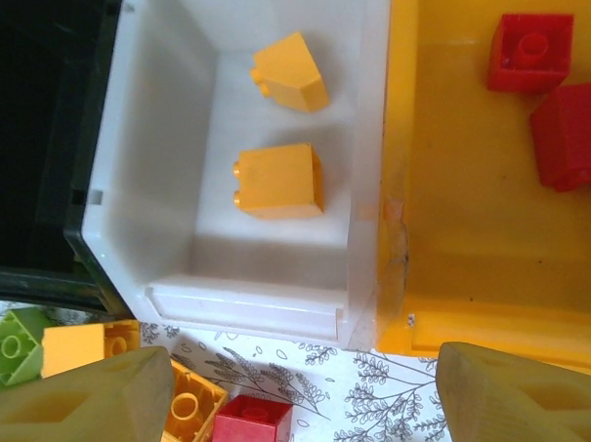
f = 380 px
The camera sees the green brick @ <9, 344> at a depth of 23 cm.
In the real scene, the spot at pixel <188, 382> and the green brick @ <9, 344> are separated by 12 cm, point to point.
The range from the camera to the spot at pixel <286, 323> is 18 cm.
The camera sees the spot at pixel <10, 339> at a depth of 23 cm.
